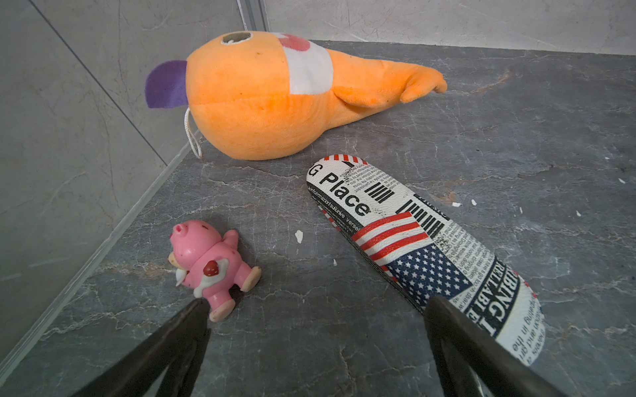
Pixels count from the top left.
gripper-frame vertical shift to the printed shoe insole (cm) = up 0.4
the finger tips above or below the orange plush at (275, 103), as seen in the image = below
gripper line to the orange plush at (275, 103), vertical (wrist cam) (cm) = up 6.9
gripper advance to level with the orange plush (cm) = 9.9
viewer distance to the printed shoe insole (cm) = 13.2
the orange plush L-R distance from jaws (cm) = left 2.8
